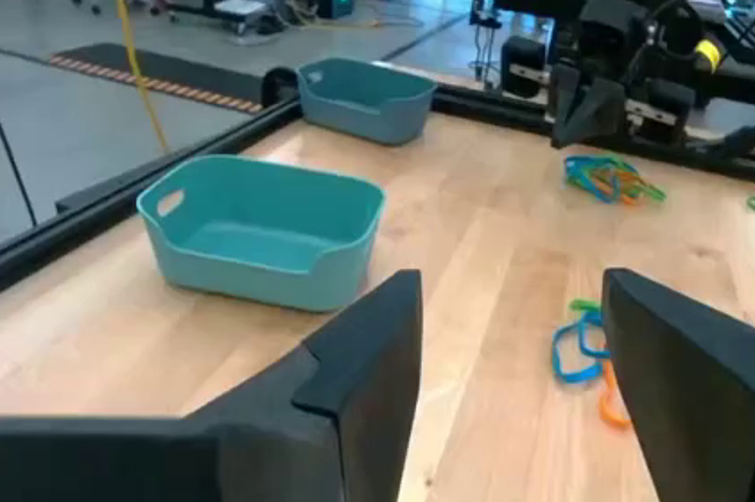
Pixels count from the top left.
Please report the distance between the fingertips and the corner teal basket at 262,226. Give it in centimetres. Round it. Just the number.
39
